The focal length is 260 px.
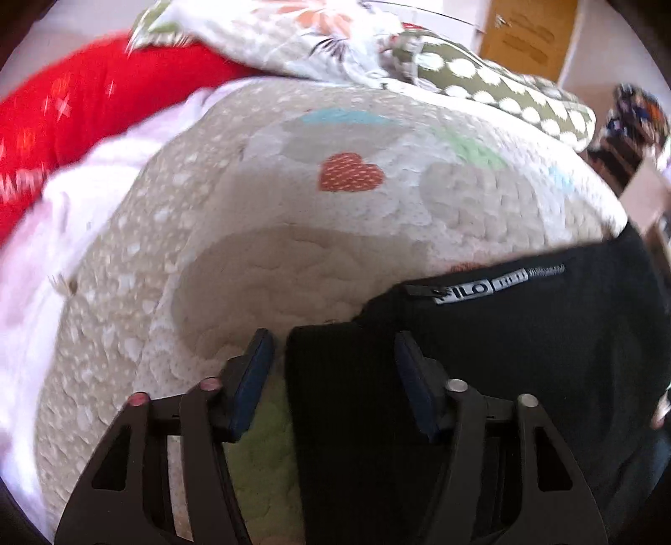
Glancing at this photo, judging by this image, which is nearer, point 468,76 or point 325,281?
point 325,281

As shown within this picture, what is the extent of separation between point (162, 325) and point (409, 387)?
0.417 ft

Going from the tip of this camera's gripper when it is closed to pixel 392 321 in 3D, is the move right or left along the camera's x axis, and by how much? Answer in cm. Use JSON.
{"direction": "right", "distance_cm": 2.8}

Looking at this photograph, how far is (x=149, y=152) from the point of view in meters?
0.194

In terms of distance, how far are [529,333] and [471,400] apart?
0.087 m

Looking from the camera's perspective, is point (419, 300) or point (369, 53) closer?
point (419, 300)

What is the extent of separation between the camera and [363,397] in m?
0.100

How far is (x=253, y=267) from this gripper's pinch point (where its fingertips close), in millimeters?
58

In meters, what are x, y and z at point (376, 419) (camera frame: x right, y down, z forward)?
(0.019, 0.062, 0.095)

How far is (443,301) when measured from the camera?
12.4 cm

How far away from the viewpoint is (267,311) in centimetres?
12.6

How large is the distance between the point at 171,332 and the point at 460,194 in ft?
0.692

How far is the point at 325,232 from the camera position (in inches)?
5.93

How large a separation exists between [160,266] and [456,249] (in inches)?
7.33

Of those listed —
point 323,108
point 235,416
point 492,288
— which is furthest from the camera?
point 323,108

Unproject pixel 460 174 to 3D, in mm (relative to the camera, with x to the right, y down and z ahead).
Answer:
(104, -80, 181)

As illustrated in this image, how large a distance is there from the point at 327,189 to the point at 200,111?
0.765 feet

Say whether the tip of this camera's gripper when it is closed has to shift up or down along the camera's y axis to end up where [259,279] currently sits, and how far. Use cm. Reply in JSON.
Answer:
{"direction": "up", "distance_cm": 3.2}

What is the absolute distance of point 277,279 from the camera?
13.5 cm

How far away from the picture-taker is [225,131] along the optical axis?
0.209 metres

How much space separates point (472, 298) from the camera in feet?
0.420

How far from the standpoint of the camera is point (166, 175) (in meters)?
0.174

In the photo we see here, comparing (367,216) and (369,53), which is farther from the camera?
(369,53)

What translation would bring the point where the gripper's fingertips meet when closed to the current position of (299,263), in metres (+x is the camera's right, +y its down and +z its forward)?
(-0.018, -0.040, 0.010)

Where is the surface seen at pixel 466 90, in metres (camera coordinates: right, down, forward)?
(0.204, -0.279, 0.280)

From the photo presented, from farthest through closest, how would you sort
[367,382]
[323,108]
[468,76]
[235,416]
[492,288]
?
[468,76] → [323,108] → [492,288] → [367,382] → [235,416]

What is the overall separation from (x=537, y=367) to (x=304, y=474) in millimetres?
134
